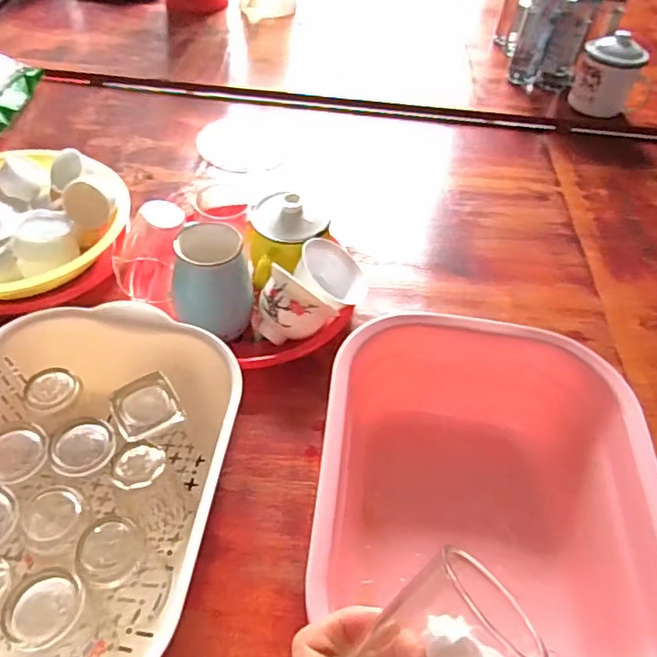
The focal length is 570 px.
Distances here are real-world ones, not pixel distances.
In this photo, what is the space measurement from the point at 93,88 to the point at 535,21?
757 mm

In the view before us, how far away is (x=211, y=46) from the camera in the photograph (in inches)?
41.14

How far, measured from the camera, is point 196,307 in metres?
0.57

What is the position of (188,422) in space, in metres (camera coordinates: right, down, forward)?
(-0.128, 0.086, 0.517)

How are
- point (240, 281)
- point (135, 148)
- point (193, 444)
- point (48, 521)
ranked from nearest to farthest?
point (48, 521) → point (193, 444) → point (240, 281) → point (135, 148)

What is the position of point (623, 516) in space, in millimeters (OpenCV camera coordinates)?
(212, 135, 429)

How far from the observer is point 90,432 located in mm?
446

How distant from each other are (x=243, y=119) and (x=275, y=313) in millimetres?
481

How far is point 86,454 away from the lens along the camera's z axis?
0.44 metres

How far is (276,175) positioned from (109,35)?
0.55 m

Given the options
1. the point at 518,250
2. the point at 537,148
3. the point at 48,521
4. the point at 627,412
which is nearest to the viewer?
the point at 48,521

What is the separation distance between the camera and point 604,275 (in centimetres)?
72.1

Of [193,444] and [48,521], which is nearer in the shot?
[48,521]

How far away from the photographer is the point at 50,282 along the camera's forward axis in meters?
0.60

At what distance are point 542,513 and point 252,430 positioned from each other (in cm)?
26.1

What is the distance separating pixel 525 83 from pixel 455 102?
0.12m

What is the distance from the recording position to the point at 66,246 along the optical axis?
620 mm

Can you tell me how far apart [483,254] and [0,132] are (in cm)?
73.6

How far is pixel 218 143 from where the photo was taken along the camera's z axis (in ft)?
2.82

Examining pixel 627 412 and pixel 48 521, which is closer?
pixel 48 521

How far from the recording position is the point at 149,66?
98.9 centimetres

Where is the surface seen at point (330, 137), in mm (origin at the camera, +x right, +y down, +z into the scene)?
(2, -308, 908)
